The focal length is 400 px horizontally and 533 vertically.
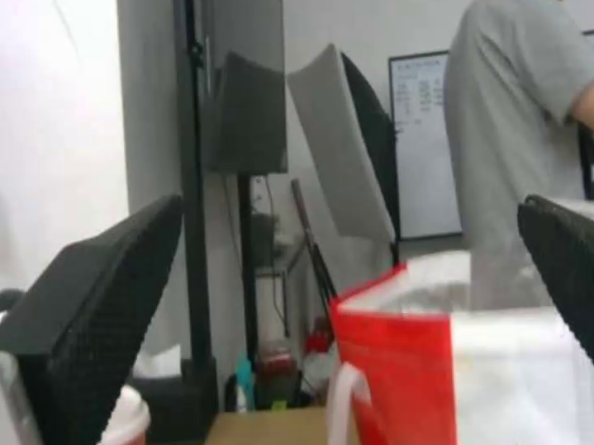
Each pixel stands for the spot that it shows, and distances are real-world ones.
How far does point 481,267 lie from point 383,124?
1473 mm

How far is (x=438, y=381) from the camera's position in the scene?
30.6cm

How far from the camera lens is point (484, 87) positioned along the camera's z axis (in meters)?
0.94

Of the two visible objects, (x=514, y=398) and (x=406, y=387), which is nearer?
(x=514, y=398)

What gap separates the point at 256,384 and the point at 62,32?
0.93 m

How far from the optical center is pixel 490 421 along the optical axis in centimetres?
28.9

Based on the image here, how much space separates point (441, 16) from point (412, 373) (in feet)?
8.73

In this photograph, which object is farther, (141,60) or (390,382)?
(141,60)

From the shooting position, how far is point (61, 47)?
2.850 feet

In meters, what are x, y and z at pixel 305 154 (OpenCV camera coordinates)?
(0.066, -0.379, 2.962)

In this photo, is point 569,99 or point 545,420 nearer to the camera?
point 545,420

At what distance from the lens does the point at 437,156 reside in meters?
2.61

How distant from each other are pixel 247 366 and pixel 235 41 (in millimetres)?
681

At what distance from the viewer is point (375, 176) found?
1.73 m

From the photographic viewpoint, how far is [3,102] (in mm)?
890

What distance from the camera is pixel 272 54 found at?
1.43m

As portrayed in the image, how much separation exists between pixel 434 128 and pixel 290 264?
1.21m

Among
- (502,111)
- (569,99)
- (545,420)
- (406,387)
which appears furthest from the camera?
(502,111)

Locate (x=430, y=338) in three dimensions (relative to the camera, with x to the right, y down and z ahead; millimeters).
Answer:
(105, 68, 310)

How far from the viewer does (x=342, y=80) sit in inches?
63.60

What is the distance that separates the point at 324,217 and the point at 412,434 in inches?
105.47

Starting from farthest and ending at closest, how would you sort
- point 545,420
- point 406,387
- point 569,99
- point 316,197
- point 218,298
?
point 316,197 > point 218,298 > point 569,99 > point 406,387 > point 545,420

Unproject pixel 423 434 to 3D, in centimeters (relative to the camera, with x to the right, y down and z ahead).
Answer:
(10.1, 12.7, 31.7)
